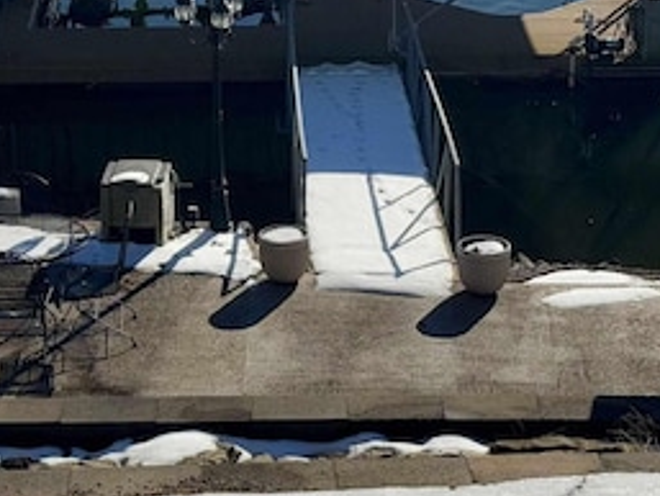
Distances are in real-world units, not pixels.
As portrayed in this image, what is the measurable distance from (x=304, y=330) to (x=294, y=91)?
9.28 meters

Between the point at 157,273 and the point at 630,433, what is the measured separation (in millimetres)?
6402

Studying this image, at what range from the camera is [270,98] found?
2870 cm

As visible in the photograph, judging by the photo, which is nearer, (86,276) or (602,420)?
(602,420)

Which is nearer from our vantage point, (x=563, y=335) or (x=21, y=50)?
(x=563, y=335)

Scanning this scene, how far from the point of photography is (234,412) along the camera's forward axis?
13.8m

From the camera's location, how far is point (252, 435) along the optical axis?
1378 centimetres

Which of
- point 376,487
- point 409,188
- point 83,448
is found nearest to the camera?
point 376,487

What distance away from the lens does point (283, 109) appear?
2841 cm

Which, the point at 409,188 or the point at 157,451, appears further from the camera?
the point at 409,188

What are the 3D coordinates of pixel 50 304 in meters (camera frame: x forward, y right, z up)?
(17.62, -2.48, -0.50)

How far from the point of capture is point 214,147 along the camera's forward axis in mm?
27531

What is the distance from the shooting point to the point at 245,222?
24.7 m

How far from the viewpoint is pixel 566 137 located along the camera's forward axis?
2823 centimetres

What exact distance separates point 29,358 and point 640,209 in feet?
39.1

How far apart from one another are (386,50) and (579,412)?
1508cm

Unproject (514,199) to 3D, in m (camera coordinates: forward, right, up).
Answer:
(26.52, 2.43, 0.65)

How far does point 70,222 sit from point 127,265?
676mm

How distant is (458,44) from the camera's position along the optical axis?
2882 centimetres

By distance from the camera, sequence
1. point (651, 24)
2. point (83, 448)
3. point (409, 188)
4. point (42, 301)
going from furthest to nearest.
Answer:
point (651, 24) → point (409, 188) → point (42, 301) → point (83, 448)

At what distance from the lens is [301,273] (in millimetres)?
18542

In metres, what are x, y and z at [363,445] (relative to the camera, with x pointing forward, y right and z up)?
(13.58, 0.22, -1.33)

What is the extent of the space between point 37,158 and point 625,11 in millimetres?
8966
